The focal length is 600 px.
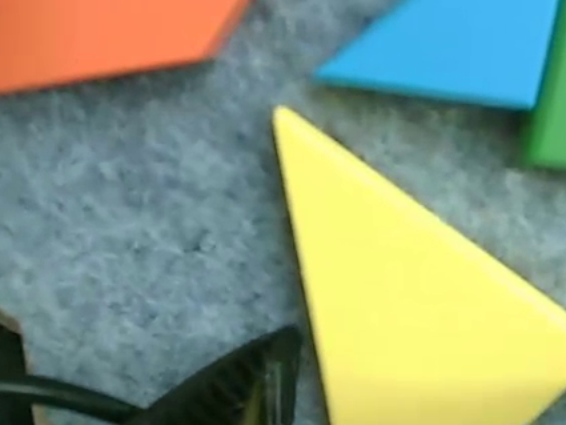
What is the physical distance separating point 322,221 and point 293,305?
22 mm

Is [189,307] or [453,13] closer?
[453,13]

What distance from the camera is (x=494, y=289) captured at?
0.097m

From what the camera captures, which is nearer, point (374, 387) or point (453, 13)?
point (453, 13)

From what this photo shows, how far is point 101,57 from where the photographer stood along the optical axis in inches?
3.64

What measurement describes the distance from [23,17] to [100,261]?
1.71 inches

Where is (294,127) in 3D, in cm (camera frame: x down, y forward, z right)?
(-1.3, 9.3, 0.2)

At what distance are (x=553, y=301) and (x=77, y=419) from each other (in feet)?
0.313

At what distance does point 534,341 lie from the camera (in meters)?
0.099

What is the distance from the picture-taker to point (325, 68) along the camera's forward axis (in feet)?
0.292

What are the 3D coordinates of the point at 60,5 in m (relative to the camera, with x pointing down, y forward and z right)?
(-0.030, 0.091, -0.032)

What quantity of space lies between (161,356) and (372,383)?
4.1 centimetres

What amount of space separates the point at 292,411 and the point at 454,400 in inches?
1.14

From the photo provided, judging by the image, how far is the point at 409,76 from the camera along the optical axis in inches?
3.43

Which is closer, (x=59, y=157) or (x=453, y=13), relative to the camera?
(x=453, y=13)

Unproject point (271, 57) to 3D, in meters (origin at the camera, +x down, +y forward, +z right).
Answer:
(-0.025, 0.098, -0.002)

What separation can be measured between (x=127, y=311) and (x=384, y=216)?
2.10 inches

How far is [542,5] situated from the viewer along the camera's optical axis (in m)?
0.081

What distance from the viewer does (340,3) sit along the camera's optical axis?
0.094m

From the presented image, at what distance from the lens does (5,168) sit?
110 millimetres

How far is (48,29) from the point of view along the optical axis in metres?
0.092
